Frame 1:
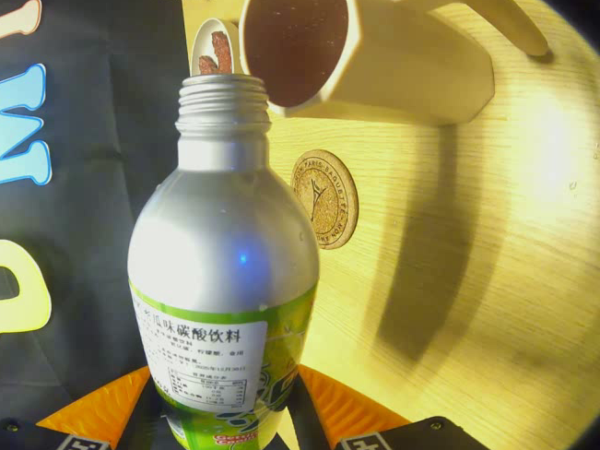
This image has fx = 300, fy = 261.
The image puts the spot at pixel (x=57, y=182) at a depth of 51 cm.
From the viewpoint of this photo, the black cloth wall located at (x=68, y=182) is 52 cm away.
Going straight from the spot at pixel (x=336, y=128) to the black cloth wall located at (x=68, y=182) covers 62 cm.
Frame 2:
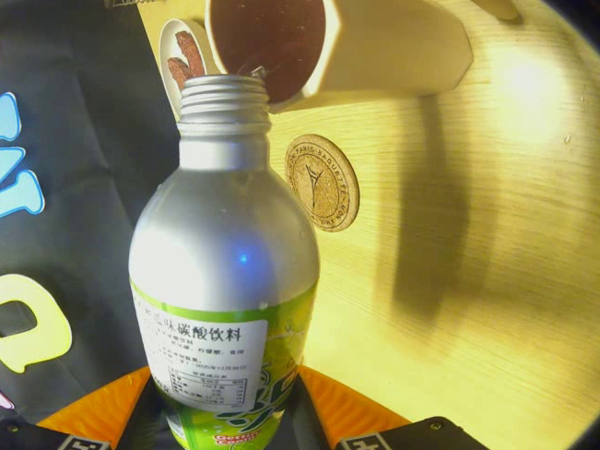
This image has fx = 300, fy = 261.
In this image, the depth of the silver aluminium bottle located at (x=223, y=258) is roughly 7 cm.
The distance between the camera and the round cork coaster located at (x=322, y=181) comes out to 24 cm.
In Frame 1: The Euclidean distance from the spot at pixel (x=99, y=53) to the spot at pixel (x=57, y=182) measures 39 cm.
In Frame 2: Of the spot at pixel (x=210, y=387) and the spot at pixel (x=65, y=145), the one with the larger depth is the spot at pixel (x=65, y=145).
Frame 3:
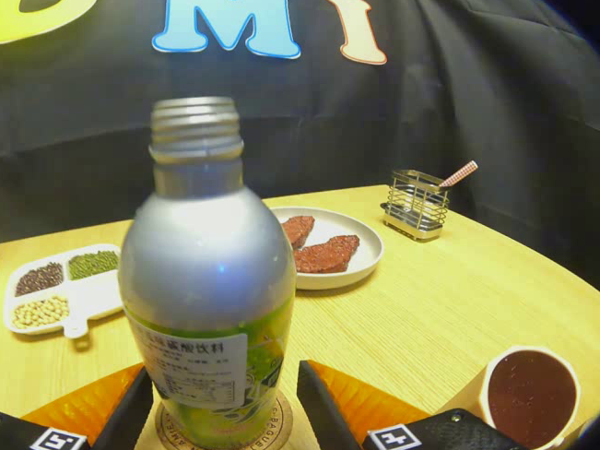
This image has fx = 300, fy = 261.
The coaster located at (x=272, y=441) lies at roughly 12 cm from the camera.
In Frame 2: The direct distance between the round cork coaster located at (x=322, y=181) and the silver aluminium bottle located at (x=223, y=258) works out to 18 cm.
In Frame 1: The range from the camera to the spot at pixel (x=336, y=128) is 22 cm.
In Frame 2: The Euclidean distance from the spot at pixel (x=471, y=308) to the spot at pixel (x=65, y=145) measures 75 cm.
